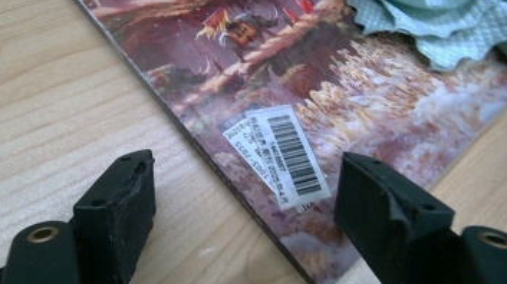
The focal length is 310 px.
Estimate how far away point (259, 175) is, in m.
0.109
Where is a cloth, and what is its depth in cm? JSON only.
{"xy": [443, 19], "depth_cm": 14.6}
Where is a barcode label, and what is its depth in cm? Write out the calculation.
Location: (285, 158)
Edges: (271, 110), (305, 203)
Span in the image = √((305 − 271)² + (203 − 110)²) = 99 px
Physical span ≈ 3.8 cm
Depth = focal length × physical span ÷ span in the image = 310 × 3.8 ÷ 99 = 11.9 cm
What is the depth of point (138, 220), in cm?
7.7
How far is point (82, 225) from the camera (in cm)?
6.4
